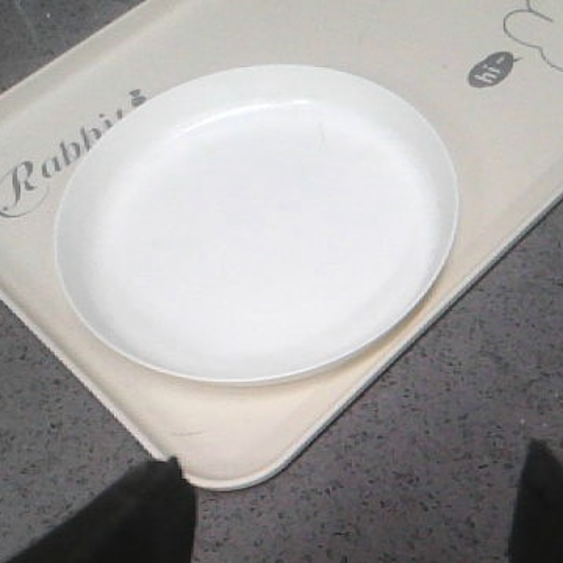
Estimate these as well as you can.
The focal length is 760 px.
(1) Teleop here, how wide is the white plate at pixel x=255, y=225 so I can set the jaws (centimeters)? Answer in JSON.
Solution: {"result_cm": 18.2}
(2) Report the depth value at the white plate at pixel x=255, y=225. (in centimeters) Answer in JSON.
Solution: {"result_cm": 36.4}
